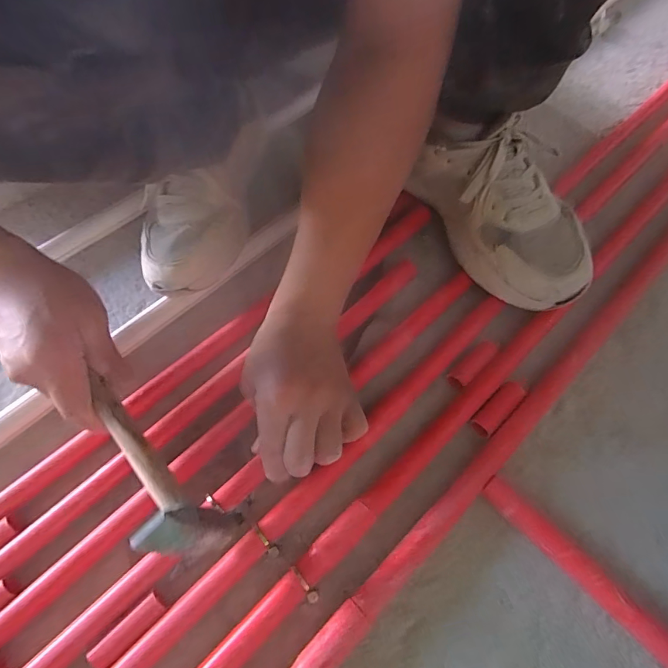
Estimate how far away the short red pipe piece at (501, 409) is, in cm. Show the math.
Edges: (520, 384), (478, 430)
Physical span ~ 5.6 cm
Span in the image = sqrt((520 - 478)**2 + (430 - 384)**2) = 62 px
Focal length ~ 410 px
Distance = focal length * physical span / span in the image = 410 * 5.6 / 62 = 37.0 cm
